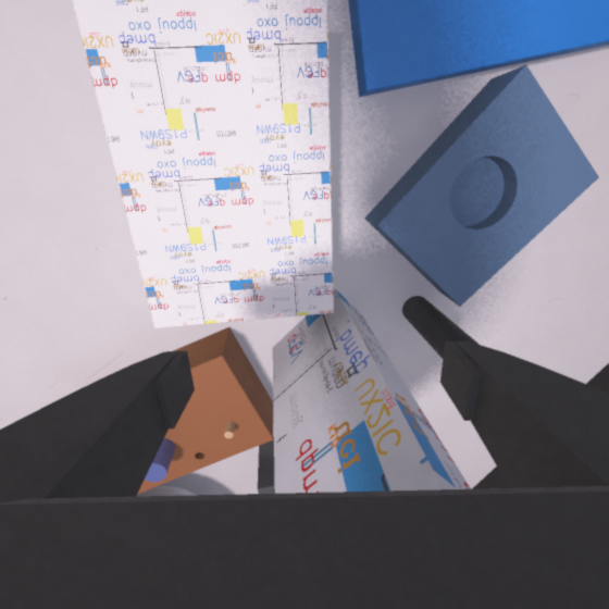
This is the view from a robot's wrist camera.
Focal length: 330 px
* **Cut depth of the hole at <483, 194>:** 1.3 centimetres
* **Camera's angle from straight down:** 23 deg
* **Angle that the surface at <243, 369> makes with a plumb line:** 0 deg
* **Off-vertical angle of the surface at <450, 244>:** 90 deg
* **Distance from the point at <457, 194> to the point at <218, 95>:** 15.6 centimetres
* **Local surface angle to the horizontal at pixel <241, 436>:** 0 deg
